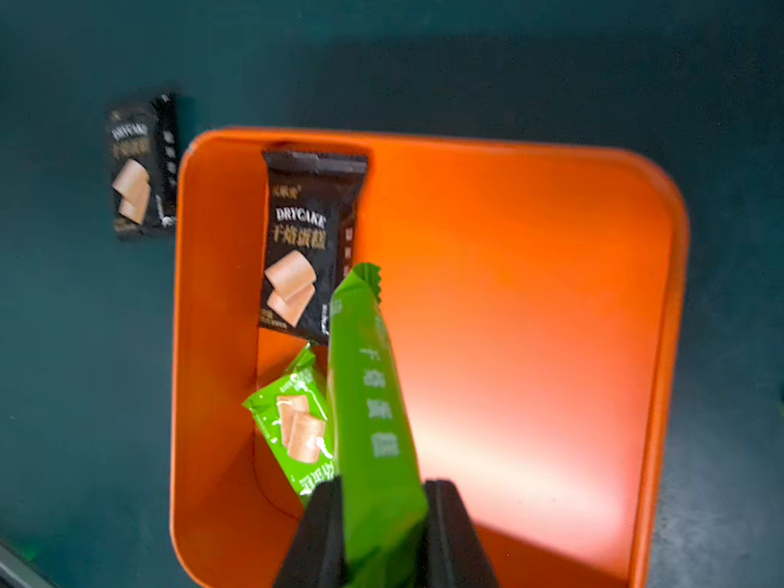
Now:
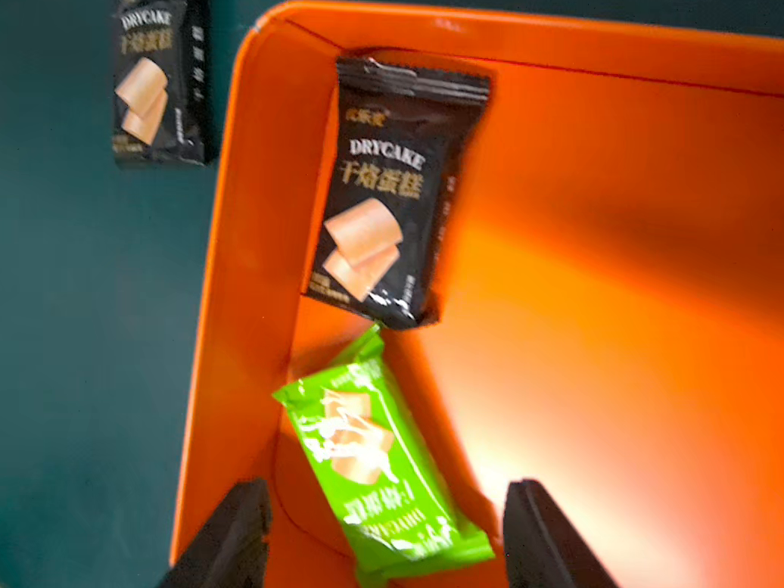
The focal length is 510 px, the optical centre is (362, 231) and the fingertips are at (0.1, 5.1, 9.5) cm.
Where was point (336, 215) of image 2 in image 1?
[272, 265]
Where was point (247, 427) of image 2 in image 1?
[227, 429]
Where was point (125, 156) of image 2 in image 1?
[124, 233]
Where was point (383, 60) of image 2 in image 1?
[295, 149]
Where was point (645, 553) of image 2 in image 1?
[508, 484]
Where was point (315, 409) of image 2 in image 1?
[272, 410]
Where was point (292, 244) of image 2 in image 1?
[248, 289]
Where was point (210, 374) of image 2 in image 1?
[187, 391]
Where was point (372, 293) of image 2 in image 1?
[301, 320]
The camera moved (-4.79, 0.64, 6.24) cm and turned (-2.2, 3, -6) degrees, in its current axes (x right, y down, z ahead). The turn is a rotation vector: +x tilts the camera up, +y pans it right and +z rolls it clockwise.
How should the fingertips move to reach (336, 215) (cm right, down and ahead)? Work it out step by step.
In image 1: (272, 265)
Lens distortion: small
With the camera's turn undone = (272, 265) rotated by (2.2, -3, 6) degrees = (242, 235)
Disparity in x = 242 - 336 = -94 px
Pixels from centre = 242 - 362 = -120 px
Depth = (focal length * move right - pixels from centre * move ahead) / disparity = (510 * (-4.79) - (-120) * 6.24) / (-94) = (-2442.9 - (-748.8)) / (-94) = -1694.1 / (-94) = 18.0 cm
Right of the camera = (x - centre x) * depth / focal length = (336 - 362) * 18.0 / 510 = -0.9 cm
Down from the camera = (y - centre y) * depth / focal length = (215 - 231) * 18.0 / 510 = -0.6 cm
Offset = (right, down, depth) - fingertips = (-0.9, -0.6, 18.0) - (0.1, 5.1, 9.5) = (-1.0, -5.7, 8.5) cm
Would the fingertips close on that exact spot? no
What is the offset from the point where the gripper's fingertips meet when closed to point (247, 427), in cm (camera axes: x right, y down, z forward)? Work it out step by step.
In image 1: (227, 429)
Lens distortion: small
With the camera's turn undone = (227, 429) rotated by (2.2, -3, 6) degrees = (181, 393)
Disparity in x = 181 - 247 = -66 px
Pixels from centre = 181 - 362 = -181 px
Depth = (focal length * move right - pixels from centre * move ahead) / disparity = (510 * (-4.79) - (-181) * 6.24) / (-66) = (-2442.9 - (-1129.44)) / (-66) = -1313.46 / (-66) = 19.9 cm
Right of the camera ≈ -4.5 cm
Down from the camera ≈ 7.1 cm
Offset = (right, down, depth) - fingertips = (-4.5, 7.1, 19.9) - (0.1, 5.1, 9.5) = (-4.6, 2.0, 10.4) cm
Would the fingertips close on that exact spot? no
